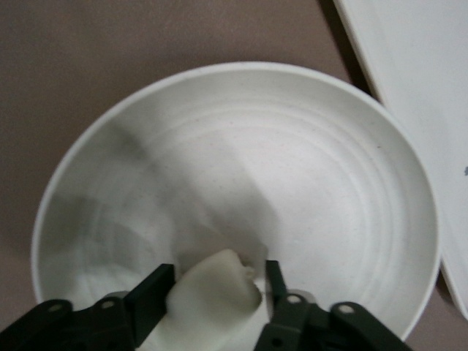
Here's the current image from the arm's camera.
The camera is 14 centimetres above the table.
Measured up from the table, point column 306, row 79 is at 2 centimetres.
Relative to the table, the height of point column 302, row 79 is 2 centimetres.
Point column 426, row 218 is 2 centimetres above the table.
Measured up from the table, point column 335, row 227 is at 0 centimetres.
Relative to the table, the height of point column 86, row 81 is 0 centimetres.
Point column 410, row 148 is 2 centimetres above the table.
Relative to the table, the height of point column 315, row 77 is 2 centimetres.
